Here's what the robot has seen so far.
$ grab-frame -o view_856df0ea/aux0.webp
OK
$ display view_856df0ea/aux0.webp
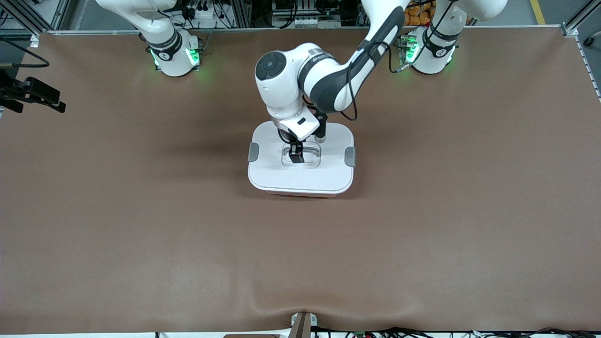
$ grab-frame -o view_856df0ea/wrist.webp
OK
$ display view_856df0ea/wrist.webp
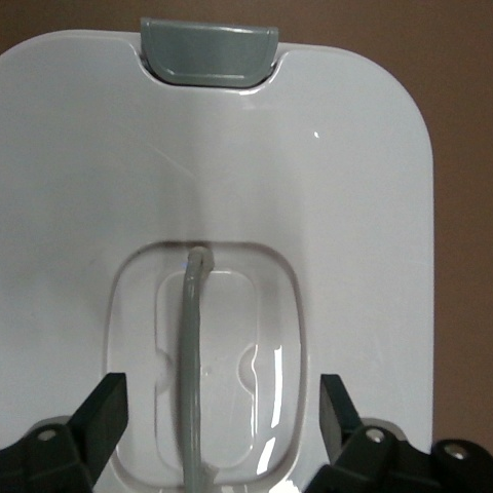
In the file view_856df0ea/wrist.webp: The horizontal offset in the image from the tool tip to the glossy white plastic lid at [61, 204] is 0.075 metres left.
